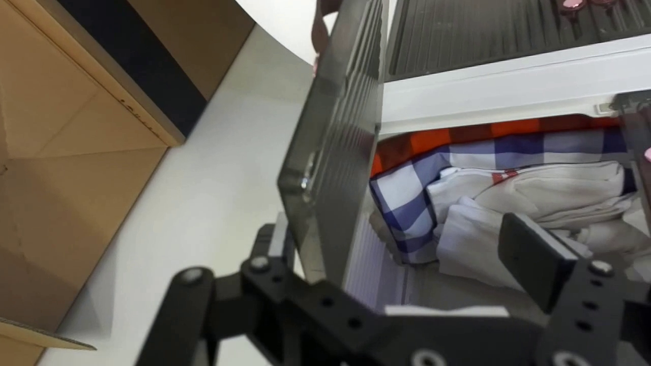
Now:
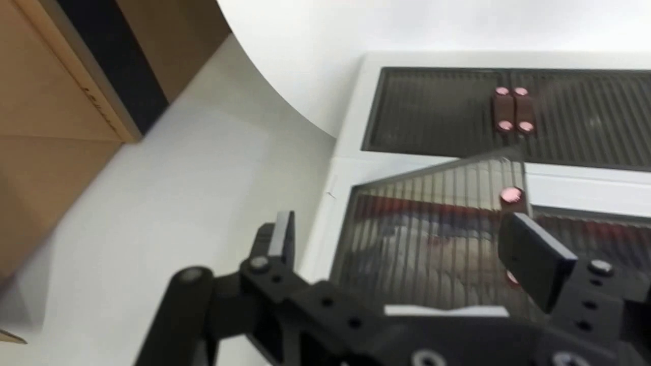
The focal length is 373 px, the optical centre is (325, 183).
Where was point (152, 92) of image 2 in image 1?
[188, 91]
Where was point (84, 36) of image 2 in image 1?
[107, 46]
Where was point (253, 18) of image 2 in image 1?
out of view
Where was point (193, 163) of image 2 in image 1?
[233, 155]
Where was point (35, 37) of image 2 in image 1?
[65, 57]
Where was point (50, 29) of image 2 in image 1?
[75, 45]
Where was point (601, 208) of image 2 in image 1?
out of view
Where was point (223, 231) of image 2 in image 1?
[266, 218]
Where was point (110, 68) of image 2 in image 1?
[140, 75]
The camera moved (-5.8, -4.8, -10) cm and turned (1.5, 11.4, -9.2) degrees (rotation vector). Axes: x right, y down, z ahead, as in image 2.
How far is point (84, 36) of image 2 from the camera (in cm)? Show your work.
Match in image 1: (107, 46)
Lens distortion: small
Without the rotation = (107, 46) rotated by (-1.5, -11.4, 9.2) degrees = (26, -6)
Disparity in x = 26 − 84 = -58 px
Pixels from centre = 26 − 325 = -299 px
Depth = (focal length × move right − pixels from centre × move ahead) / disparity = (373 × (-5.8) − (-299) × (-10)) / (-58) = (-2163.4 − 2990) / (-58) = -5153.4 / (-58) = 88.9 cm
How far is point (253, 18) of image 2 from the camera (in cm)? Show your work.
Match in image 1: out of view, so can't triangulate
Estimated depth ≈ 69.2 cm
